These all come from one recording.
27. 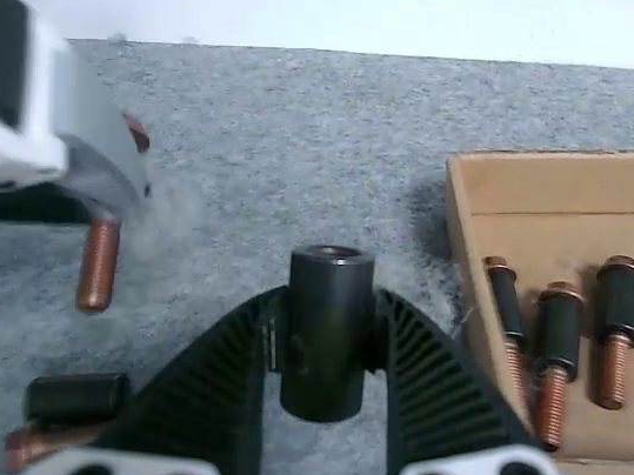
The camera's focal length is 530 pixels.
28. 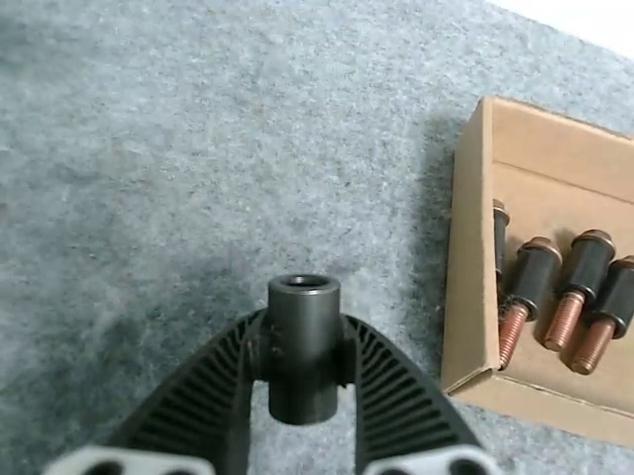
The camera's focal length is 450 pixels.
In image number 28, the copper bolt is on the right.
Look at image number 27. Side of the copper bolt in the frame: left.
